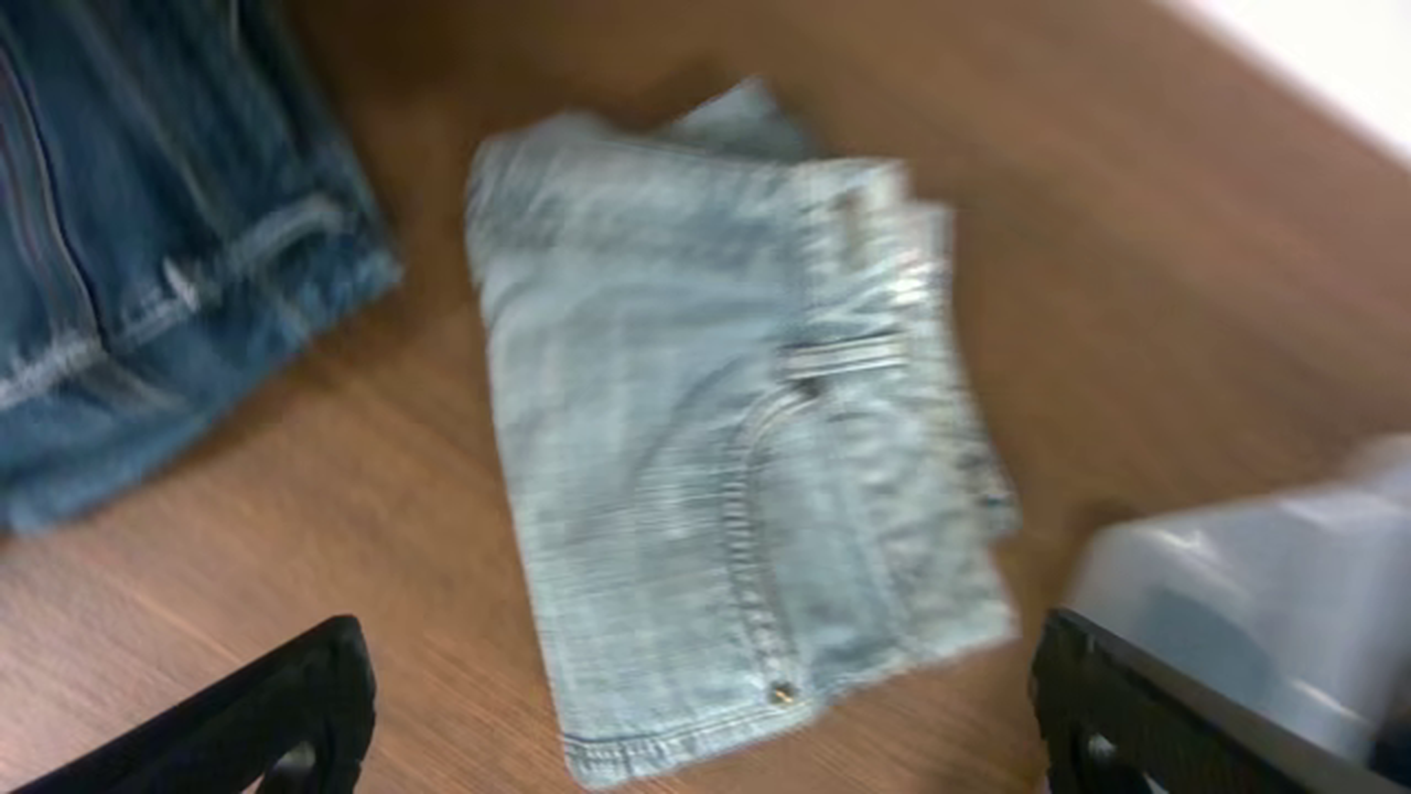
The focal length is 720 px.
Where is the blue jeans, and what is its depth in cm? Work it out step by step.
Location: (761, 503)
Edges: (674, 125), (810, 719)
Span in pixels = √((810 - 674)² + (719 - 125)²) = 609 px
True span ≈ 23.3 cm
Depth = focal length × true span / span in pixels = 720 × 23.3 / 609 = 27.5 cm
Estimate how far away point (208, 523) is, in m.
0.27
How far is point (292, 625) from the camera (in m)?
0.27
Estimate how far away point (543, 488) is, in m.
0.25
